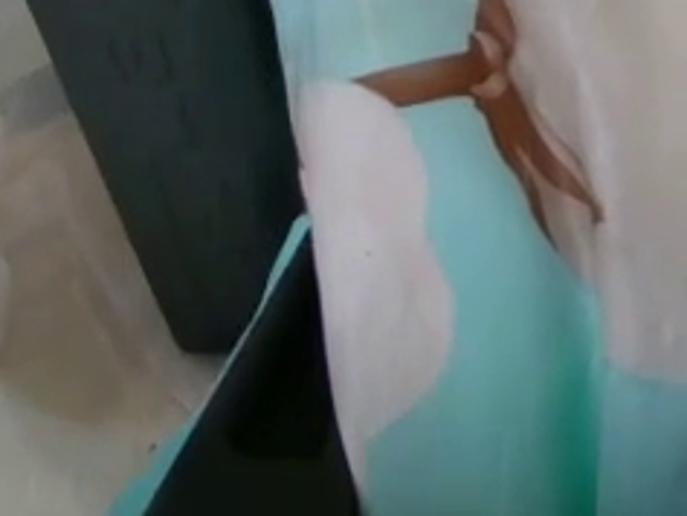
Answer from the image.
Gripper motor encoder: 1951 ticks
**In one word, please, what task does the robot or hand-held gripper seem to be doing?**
Grasping

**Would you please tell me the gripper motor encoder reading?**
1951 ticks

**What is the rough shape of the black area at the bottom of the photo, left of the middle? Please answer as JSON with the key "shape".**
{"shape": "triangular"}

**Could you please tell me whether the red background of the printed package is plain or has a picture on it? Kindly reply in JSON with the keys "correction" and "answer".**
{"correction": "The background is turquoise, not red.", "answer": "It has a picture on it."}

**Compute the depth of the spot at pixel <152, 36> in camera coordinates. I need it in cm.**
13.7

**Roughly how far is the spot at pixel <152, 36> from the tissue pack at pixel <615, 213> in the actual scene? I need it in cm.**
8.9

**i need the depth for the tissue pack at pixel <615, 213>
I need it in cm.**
6.7

